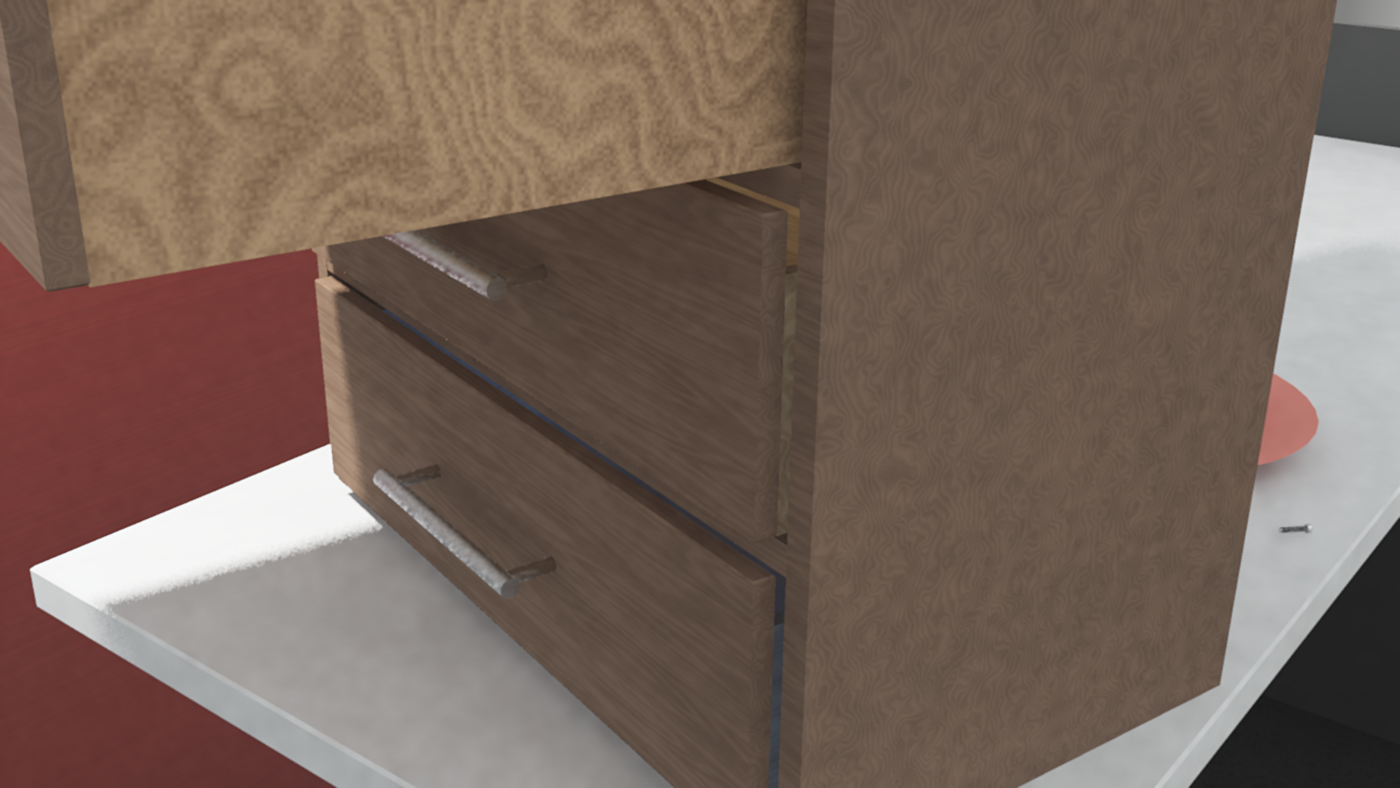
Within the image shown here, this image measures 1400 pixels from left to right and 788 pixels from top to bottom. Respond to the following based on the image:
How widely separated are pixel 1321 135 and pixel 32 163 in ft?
6.333

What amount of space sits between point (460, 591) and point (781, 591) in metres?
0.195

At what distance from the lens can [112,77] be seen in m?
0.417

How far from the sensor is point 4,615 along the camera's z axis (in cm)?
133.4

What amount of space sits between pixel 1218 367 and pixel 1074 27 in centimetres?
21.5

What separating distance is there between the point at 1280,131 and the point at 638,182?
33.8cm

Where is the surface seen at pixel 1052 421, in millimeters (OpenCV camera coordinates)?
(156, 12, 672)

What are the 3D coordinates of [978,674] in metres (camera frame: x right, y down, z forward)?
(0.128, 0.129, 0.702)

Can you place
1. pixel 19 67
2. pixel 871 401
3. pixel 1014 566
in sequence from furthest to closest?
pixel 1014 566
pixel 871 401
pixel 19 67

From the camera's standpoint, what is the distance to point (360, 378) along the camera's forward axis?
94.8cm

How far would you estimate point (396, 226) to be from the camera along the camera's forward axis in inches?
18.98

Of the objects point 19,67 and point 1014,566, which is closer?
point 19,67

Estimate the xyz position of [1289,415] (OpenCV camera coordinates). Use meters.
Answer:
(0.440, 0.016, 1.135)

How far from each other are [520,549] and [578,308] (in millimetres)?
169

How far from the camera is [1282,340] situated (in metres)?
1.327

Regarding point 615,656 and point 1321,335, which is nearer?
point 615,656

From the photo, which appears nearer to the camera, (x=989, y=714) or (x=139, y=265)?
(x=139, y=265)

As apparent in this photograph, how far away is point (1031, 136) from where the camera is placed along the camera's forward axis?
0.604 meters

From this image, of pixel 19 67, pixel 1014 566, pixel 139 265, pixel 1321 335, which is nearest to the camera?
pixel 19 67

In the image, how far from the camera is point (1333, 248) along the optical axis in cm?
157.4

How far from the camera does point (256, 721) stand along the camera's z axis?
82.4cm

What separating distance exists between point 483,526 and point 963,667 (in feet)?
0.939

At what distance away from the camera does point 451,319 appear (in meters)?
0.816
